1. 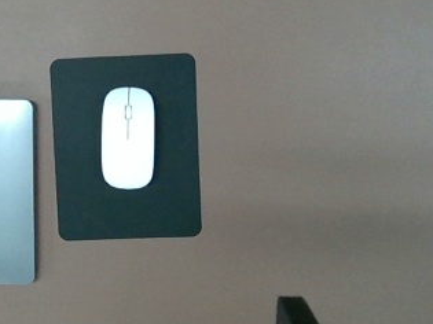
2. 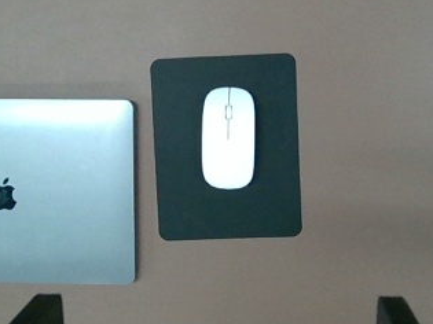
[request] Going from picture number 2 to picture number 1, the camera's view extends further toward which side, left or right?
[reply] Right.
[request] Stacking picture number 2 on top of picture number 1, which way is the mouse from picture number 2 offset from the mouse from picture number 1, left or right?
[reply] Right.
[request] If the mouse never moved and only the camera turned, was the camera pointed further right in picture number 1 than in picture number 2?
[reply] Yes.
